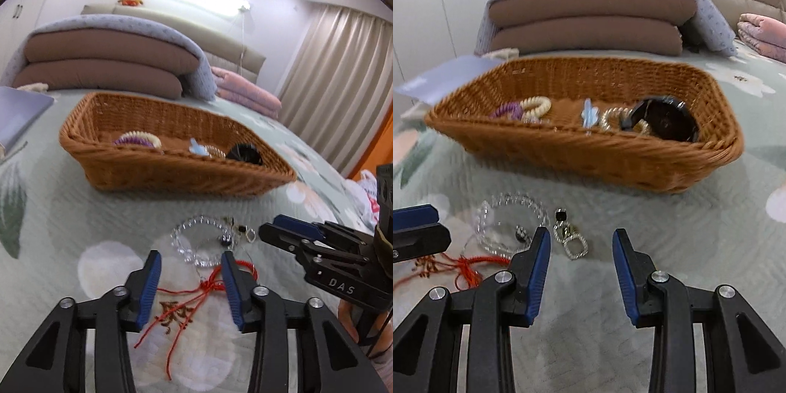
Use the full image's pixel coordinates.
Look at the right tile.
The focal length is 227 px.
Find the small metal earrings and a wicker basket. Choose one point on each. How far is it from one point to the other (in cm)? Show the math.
Small metal earrings: at (569, 237), depth ≈ 15.0 cm
Wicker basket: at (582, 159), depth ≈ 16.2 cm
Gap across the image ≈ 5.4 cm
Depth gap = 16.2 - 15.0 = 1.2 cm
Total distance = sqrt(gap across the image^2 + depth gap^2) = sqrt(5.4^2 + 1.2^2) = 5.5 cm
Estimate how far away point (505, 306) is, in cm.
6.6
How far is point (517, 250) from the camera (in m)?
0.15
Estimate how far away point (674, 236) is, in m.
0.14
